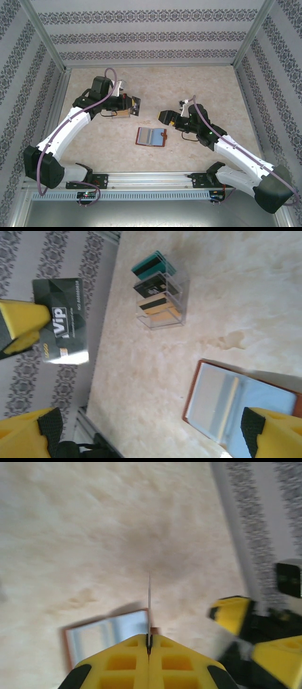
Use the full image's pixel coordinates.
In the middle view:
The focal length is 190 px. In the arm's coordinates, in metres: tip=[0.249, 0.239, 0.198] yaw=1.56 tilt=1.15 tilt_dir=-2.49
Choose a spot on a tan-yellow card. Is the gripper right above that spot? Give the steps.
Tan-yellow card: at (158, 306)
Spot straight below the gripper: (291, 414)
Offset right in the picture ≈ -0.167 m
Offset up in the picture ≈ 0.200 m
Picture right, in the arm's axes = (cos(yaw), sin(yaw)) = (cos(1.56), sin(1.56)) = (0.011, 1.000)
Picture up, in the arm's axes = (-sin(yaw), cos(yaw)) = (-1.000, 0.011)
Move = offset right * picture right + offset up * picture up = -0.167 * (0.011, 1.000) + 0.200 * (-1.000, 0.011) = (-0.202, -0.165) m
New position = tip + move = (0.249, 0.239) + (-0.202, -0.165) = (0.047, 0.074) m
Distance to move = sqrt((-0.202)^2 + (-0.165)^2) = 0.261 m
Lined up (within 0.02 m)? 0.261 >= 0.02, so no
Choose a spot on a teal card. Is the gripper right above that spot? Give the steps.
Teal card: at (151, 265)
Spot straight below the gripper: (291, 414)
Offset right in the picture ≈ -0.150 m
Offset up in the picture ≈ 0.273 m
Picture right, in the arm's axes = (cos(yaw), sin(yaw)) = (cos(1.56), sin(1.56)) = (0.011, 1.000)
Picture up, in the arm's axes = (-sin(yaw), cos(yaw)) = (-1.000, 0.011)
Move = offset right * picture right + offset up * picture up = -0.150 * (0.011, 1.000) + 0.273 * (-1.000, 0.011) = (-0.275, -0.147) m
New position = tip + move = (0.249, 0.239) + (-0.275, -0.147) = (-0.026, 0.092) m
Distance to move = sqrt((-0.275)^2 + (-0.147)^2) = 0.312 m
Lined up (within 0.02 m)? 0.312 >= 0.02, so no
